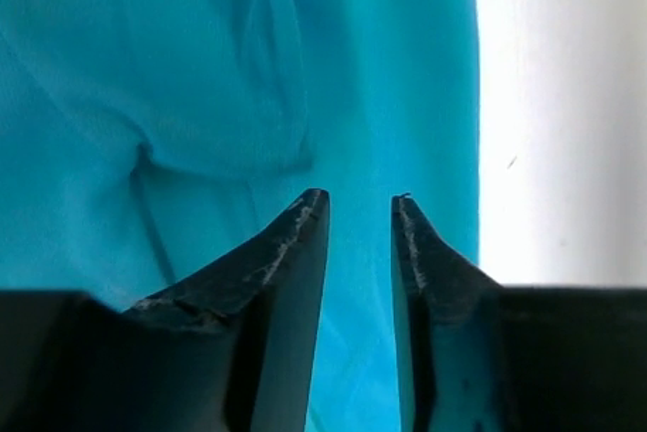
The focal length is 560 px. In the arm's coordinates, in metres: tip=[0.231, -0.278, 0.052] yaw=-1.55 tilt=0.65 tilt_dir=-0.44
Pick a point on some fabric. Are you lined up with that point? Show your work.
Fabric: pixel (201, 6)
Spot straight below the gripper: (325, 164)
Offset right in the image ≈ -0.035 m
Offset up in the image ≈ 0.051 m
Image right, in the arm's axes = (cos(yaw), sin(yaw)) = (cos(-1.55), sin(-1.55)) = (0.021, -1.000)
Image up, in the arm's axes = (-sin(yaw), cos(yaw)) = (1.000, 0.021)
Move = offset right × image right + offset up × image up = -0.035 × (0.021, -1.000) + 0.051 × (1.000, 0.021) = (0.050, 0.036) m
Goal = tip + move = (0.231, -0.278) + (0.050, 0.036) = (0.281, -0.242) m
Length of the move = √(0.050² + 0.036²) = 0.062 m
Lined up (within 0.02 m)? 0.062 ≥ 0.02, so no
